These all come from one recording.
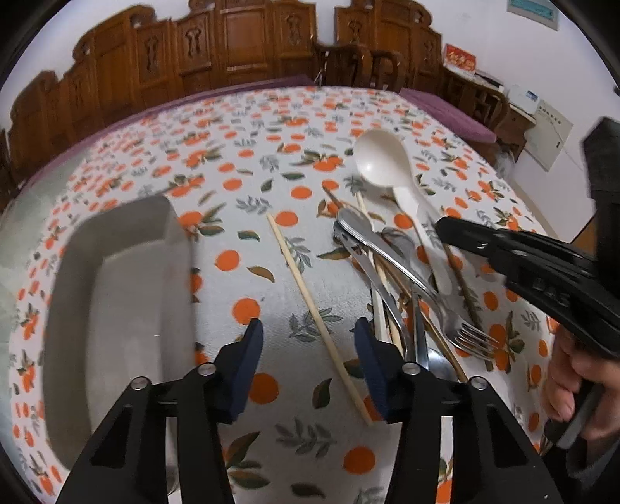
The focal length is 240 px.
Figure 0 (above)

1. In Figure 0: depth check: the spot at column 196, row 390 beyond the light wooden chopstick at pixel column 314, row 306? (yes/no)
No.
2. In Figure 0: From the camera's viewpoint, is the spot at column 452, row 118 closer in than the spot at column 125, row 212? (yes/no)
No.
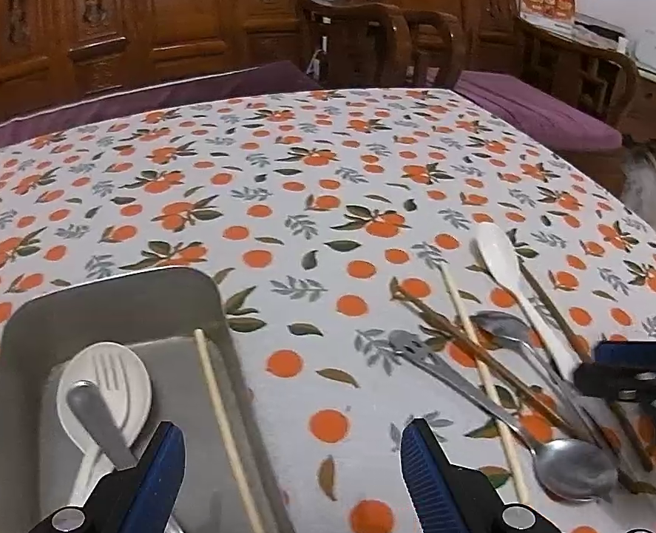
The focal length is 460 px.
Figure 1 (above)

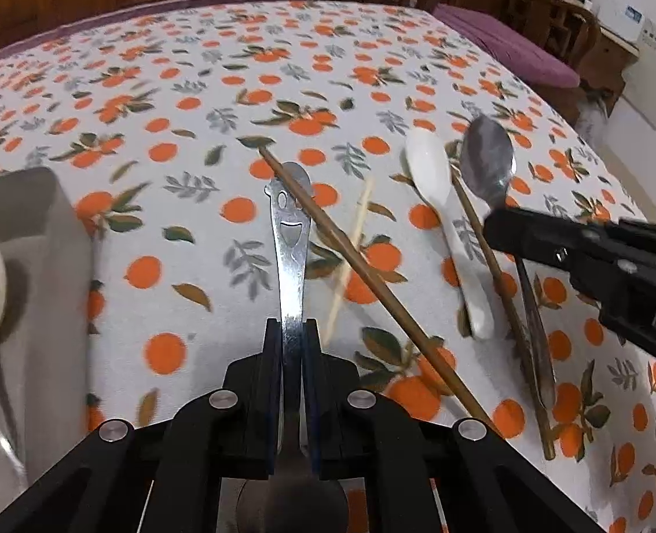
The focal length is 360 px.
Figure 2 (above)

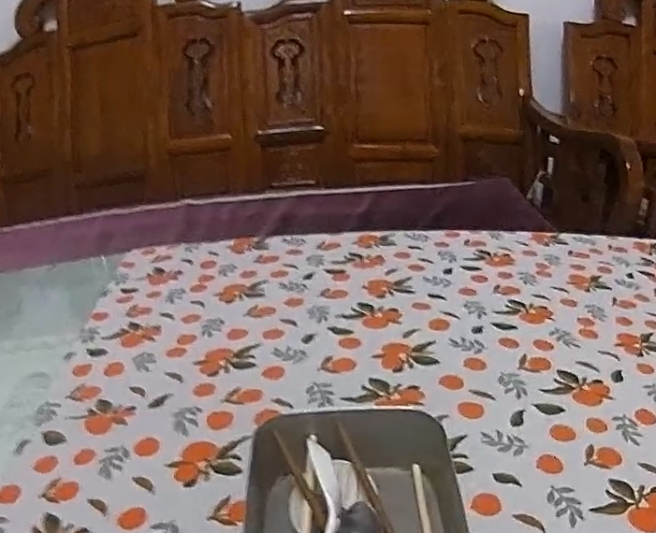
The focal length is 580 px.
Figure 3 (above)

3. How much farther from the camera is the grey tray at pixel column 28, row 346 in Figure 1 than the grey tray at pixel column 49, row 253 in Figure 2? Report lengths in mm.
96
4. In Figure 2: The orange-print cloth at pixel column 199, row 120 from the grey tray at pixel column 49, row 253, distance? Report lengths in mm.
177
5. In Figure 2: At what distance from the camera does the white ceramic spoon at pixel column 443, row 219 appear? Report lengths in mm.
217
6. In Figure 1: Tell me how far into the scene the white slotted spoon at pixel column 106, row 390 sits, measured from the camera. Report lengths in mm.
211
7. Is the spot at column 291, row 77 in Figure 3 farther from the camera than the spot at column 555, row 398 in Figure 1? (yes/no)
Yes.
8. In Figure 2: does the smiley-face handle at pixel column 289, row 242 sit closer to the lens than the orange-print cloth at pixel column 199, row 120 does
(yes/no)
Yes.
